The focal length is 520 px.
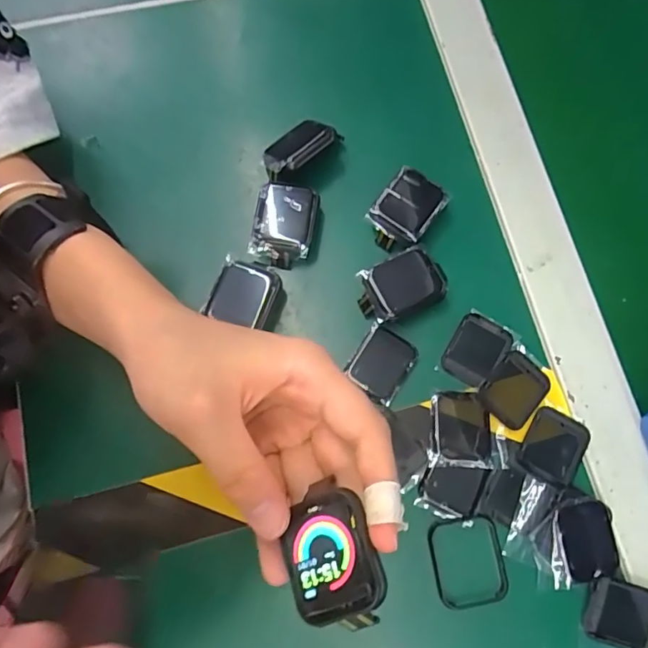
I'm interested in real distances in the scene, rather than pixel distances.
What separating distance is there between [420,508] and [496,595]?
0.058m

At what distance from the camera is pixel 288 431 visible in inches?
8.84

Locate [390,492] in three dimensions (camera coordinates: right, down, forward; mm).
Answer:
(25, 61, 187)

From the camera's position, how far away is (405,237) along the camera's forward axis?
30.7 cm

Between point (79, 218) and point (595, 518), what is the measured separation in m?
0.301

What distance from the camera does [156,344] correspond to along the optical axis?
0.212 m

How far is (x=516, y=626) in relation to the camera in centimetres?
26.1

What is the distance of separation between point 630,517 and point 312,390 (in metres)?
0.201

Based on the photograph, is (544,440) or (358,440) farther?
(544,440)

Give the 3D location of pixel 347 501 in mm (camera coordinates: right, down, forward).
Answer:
(10, 66, 194)

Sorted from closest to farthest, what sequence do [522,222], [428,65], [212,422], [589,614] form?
[212,422]
[589,614]
[522,222]
[428,65]

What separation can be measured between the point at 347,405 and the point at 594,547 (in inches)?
6.85

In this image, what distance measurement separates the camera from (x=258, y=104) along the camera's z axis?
1.792ft

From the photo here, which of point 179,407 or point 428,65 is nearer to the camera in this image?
point 179,407

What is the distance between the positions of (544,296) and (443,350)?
0.074 metres

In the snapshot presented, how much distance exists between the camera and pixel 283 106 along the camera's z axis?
0.521 meters

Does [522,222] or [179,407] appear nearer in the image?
[179,407]

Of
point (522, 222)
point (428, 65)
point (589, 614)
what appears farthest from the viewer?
point (428, 65)

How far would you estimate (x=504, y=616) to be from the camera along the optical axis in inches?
10.32

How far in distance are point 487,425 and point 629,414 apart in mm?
84

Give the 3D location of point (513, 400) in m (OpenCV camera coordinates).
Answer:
(0.110, 0.044, 0.291)

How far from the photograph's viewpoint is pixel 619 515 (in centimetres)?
27.2

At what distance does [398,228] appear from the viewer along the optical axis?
1.009 ft
